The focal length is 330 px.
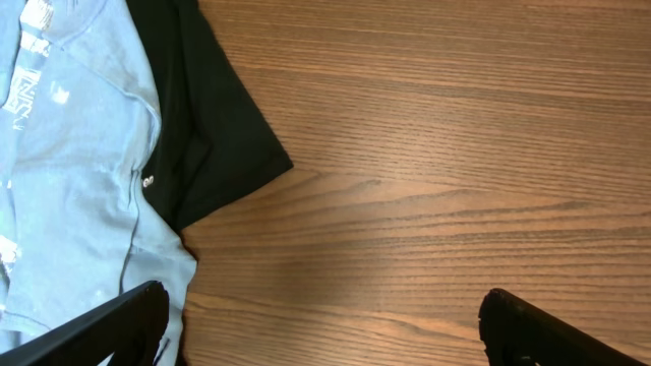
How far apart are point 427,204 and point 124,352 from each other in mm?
262

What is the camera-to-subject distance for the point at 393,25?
30.2 centimetres

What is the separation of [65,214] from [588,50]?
47.4 centimetres

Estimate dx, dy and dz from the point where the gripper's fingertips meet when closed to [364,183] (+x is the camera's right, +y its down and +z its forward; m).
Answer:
(0.035, -0.034, 0.205)

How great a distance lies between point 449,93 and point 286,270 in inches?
8.64

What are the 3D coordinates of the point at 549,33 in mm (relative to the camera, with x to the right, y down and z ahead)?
(203, -138, 298)

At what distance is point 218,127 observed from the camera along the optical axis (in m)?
0.298

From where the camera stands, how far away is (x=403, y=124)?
300 mm

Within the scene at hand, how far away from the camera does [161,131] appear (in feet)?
0.911

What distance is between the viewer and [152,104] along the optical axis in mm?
280

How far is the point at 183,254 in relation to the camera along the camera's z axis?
0.292m

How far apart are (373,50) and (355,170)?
0.365 feet

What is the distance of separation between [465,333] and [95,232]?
32.9 cm

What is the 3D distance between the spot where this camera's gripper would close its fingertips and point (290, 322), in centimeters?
22.7

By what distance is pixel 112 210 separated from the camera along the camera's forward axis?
26.9cm

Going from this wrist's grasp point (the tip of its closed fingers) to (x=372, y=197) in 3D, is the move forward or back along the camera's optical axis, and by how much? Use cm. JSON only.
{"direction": "forward", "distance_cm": 20.5}

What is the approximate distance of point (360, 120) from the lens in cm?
30.1

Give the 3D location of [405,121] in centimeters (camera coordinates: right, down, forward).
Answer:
(7.1, -5.7, 30.0)

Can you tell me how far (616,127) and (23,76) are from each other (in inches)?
20.66

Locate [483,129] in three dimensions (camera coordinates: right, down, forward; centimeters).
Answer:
(14.2, -4.9, 29.9)

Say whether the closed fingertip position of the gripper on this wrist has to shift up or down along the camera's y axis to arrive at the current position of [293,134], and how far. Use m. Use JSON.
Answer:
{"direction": "up", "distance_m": 0.079}

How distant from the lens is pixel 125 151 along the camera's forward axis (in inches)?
10.77
